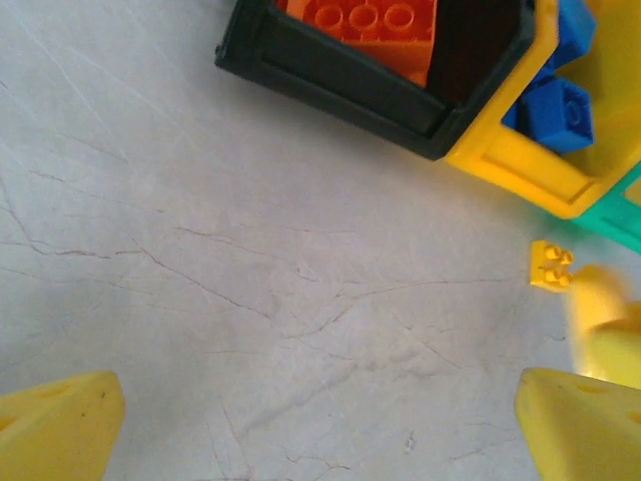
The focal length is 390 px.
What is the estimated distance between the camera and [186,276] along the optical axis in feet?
0.527

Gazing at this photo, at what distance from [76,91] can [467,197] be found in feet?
0.715

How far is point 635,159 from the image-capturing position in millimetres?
240

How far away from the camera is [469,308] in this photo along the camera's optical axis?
241 mm

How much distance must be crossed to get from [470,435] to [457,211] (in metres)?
0.133

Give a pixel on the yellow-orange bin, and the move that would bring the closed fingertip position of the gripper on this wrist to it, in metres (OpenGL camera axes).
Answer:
(521, 165), offset (0.115, 0.078, -0.126)

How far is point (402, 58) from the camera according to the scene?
17.9 centimetres

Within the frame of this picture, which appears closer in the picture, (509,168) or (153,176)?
(153,176)

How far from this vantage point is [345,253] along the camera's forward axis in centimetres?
20.1

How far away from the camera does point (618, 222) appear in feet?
0.887

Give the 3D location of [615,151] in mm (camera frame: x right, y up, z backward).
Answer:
(194, 58, -251)

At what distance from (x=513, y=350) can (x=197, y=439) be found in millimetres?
204

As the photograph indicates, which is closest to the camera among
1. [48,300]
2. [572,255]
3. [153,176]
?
[48,300]

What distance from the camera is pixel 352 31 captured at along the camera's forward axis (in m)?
0.179

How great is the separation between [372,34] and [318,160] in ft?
0.205

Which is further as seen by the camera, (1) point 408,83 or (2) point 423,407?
(2) point 423,407

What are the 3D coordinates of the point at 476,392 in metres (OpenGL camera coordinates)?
(0.097, -0.090, -0.235)

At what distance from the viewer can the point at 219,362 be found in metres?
0.163
